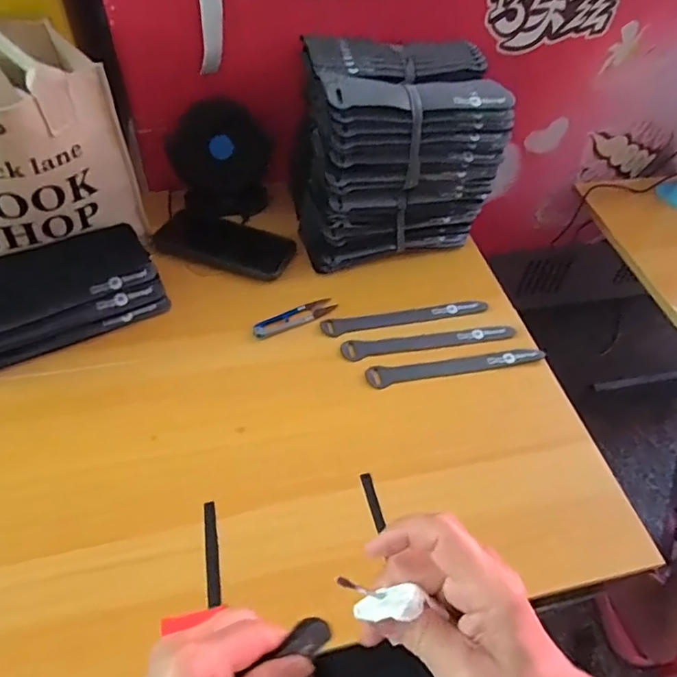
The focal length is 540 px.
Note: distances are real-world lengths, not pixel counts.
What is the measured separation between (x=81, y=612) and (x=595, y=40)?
0.87 m

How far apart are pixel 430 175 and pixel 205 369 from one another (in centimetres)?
32.5

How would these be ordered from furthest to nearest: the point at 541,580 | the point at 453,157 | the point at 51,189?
the point at 453,157 → the point at 51,189 → the point at 541,580

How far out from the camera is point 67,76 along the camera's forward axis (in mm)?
481

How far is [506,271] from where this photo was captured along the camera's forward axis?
1228 mm

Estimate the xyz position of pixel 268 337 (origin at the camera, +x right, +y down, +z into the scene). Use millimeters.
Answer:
(-75, -1, 581)

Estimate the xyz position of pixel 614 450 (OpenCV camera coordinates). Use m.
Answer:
(0.590, 0.240, 1.154)

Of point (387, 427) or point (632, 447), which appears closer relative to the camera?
point (387, 427)

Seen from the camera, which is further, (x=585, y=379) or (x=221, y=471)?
(x=585, y=379)

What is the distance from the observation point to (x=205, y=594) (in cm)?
42.1

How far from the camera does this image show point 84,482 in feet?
1.55

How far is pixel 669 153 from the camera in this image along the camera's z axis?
90.4 centimetres

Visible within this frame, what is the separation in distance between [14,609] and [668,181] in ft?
3.44

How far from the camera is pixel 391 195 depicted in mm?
617

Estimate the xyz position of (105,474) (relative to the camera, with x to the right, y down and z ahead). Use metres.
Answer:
(-0.205, 0.120, 0.476)

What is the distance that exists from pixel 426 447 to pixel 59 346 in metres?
0.39

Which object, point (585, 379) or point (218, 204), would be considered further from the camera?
point (585, 379)

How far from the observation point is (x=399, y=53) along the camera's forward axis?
61.4cm

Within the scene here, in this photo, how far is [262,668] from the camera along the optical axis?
0.29 meters

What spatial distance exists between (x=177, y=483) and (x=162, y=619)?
4.27 inches

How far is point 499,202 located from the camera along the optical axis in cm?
95.7

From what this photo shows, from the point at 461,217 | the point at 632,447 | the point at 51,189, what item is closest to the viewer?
the point at 51,189
